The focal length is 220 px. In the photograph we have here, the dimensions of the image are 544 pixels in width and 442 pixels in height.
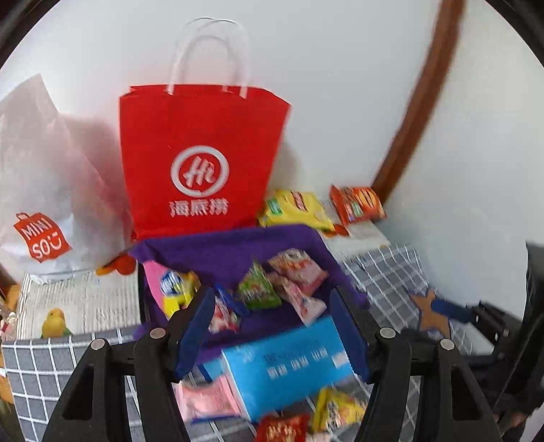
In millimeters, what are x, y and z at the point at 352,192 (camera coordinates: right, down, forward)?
(230, -83, 601)

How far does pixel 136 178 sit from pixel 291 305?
30.0 centimetres

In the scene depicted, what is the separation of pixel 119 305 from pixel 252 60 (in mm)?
448

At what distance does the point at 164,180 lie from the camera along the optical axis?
28.7cm

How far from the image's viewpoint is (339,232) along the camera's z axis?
0.531 meters

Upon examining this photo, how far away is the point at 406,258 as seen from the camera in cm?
51.3

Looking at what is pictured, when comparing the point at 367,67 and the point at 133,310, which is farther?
the point at 367,67

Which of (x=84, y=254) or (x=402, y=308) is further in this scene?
(x=402, y=308)

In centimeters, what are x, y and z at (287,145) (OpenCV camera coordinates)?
(3.3, -16.5, 46.0)

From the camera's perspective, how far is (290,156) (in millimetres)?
485

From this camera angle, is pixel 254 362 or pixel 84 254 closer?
pixel 254 362

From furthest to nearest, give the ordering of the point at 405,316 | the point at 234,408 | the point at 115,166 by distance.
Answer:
1. the point at 405,316
2. the point at 115,166
3. the point at 234,408

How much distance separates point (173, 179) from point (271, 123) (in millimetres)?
160

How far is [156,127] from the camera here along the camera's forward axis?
0.230m

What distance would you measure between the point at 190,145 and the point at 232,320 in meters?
0.238

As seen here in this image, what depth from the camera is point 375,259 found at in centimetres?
47.0

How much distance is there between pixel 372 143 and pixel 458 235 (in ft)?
1.188

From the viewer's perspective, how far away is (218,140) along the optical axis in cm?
28.0

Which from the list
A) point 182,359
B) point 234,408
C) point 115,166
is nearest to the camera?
point 182,359

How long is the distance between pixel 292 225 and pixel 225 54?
1.144ft

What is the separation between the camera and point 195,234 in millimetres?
365

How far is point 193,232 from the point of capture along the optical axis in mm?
369

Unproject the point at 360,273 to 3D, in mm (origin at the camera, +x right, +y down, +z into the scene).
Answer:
(182, 107, 421)
